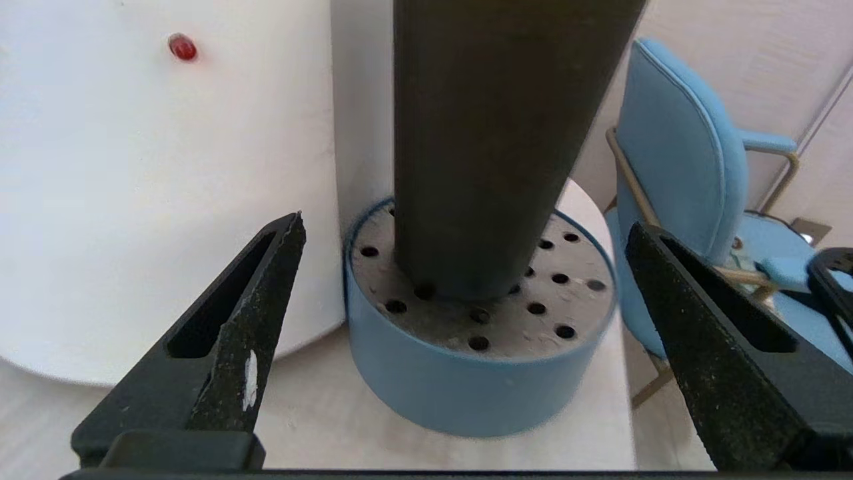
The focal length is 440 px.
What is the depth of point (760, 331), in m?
0.084
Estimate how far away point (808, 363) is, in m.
0.073
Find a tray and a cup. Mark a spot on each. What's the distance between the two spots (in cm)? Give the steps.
Tray: pixel (467, 394), depth ~ 15.7 cm
Cup: pixel (493, 133), depth ~ 12.7 cm
Gap in the image plane ~ 8.7 cm
Depth gap = 15.7 - 12.7 = 3.0 cm
Total distance = sqrt(gap in the image plane**2 + depth gap**2) = sqrt(8.7**2 + 3.0**2) = 9.2 cm
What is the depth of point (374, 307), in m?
0.164
